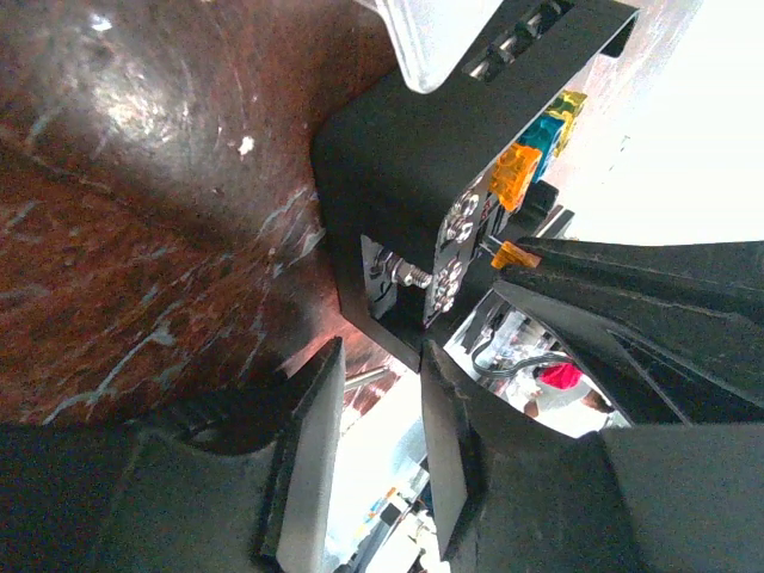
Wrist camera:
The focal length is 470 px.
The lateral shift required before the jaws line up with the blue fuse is 0.046 m to the right.
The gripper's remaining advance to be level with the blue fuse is 0.022 m.
